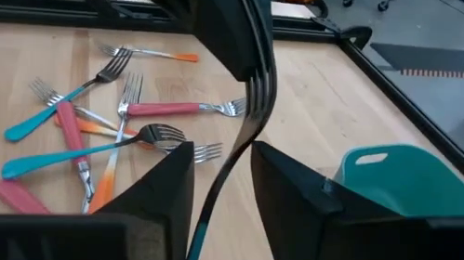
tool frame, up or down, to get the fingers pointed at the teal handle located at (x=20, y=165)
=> down
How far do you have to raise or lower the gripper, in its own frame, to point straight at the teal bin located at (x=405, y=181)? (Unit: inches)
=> 6.3 in down
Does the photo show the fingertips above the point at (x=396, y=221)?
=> yes
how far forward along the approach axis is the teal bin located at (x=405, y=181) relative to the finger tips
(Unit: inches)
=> approx. 8.0 in
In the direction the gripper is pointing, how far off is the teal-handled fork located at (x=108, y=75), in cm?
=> approx. 31.0 cm
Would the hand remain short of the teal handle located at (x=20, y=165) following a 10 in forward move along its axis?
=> no
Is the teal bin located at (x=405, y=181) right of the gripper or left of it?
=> right
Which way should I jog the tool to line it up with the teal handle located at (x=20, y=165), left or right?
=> left
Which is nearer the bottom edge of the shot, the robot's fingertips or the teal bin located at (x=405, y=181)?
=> the teal bin located at (x=405, y=181)
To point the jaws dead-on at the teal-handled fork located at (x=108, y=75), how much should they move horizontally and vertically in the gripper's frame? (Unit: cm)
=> 13.1 cm left / 6.1 cm down
